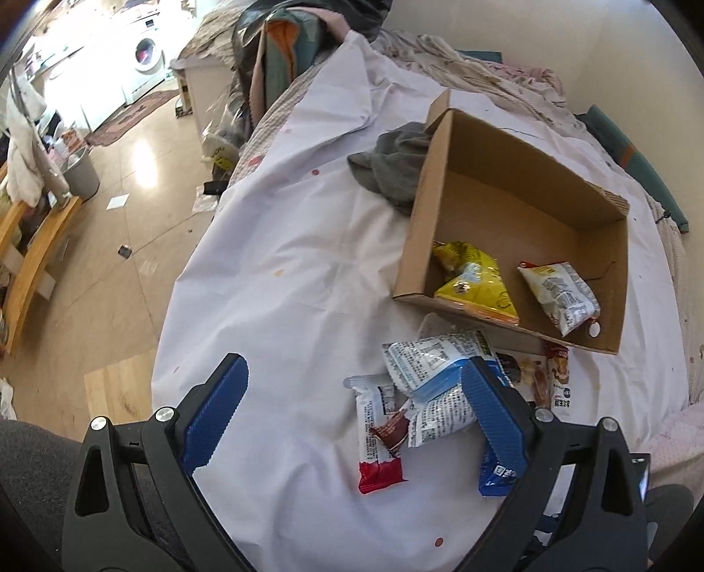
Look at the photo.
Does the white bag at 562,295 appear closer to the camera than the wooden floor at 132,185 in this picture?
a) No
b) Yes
b
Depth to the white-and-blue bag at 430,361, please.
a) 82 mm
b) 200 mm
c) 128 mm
b
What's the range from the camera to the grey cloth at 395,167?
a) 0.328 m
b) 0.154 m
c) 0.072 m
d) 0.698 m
a
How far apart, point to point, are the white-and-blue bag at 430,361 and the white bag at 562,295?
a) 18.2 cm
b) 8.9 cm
a
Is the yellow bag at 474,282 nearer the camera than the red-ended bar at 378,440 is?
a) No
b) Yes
a
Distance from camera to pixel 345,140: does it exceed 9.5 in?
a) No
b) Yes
b
